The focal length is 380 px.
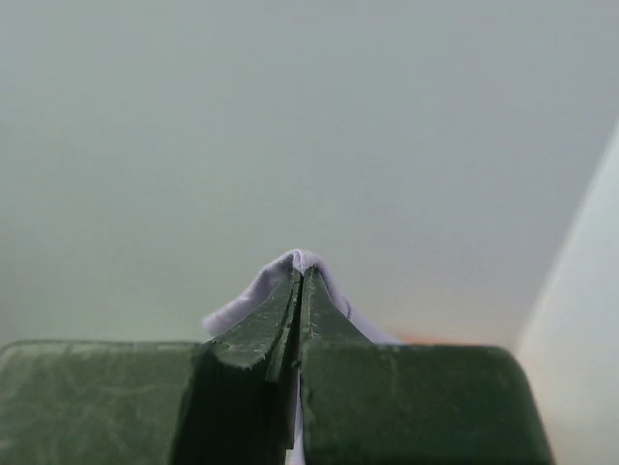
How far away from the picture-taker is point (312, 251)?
614 millimetres

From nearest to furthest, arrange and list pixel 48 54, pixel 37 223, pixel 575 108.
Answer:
pixel 575 108 < pixel 48 54 < pixel 37 223

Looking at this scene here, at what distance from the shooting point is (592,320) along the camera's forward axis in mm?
453

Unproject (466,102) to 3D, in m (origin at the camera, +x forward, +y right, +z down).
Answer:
(0.454, 0.179, -0.154)

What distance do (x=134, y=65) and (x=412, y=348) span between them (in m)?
0.549

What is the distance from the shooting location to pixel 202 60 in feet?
1.512

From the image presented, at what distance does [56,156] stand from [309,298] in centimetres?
63.0

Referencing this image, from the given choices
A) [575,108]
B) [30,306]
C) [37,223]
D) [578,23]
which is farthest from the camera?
[30,306]

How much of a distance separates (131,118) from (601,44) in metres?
0.577

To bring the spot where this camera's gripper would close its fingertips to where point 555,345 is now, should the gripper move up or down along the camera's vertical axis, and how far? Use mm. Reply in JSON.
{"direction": "down", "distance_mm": 142}

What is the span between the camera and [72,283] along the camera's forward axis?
2.407 ft

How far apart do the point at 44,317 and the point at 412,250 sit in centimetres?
77.4

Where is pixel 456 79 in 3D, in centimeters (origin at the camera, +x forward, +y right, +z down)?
(44.2, 16.2, -17.6)

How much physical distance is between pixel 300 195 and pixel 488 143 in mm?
262

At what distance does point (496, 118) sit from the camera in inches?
18.11

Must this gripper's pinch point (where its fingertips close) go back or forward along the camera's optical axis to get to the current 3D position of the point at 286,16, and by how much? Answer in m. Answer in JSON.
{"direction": "forward", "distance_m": 0.270}

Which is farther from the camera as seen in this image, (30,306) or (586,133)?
(30,306)

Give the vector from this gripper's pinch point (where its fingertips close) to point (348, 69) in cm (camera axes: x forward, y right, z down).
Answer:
(29.4, 4.2, -20.7)

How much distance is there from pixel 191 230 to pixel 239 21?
328 millimetres

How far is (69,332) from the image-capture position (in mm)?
820

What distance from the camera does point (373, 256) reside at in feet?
1.979

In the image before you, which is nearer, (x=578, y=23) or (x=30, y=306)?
(x=578, y=23)

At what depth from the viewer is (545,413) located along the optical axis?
1.783ft

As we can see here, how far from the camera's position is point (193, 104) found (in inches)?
19.55

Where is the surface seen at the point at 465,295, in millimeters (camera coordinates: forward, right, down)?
(623, 244, 107)

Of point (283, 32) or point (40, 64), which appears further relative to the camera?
point (40, 64)

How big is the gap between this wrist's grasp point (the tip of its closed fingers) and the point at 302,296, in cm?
3.4
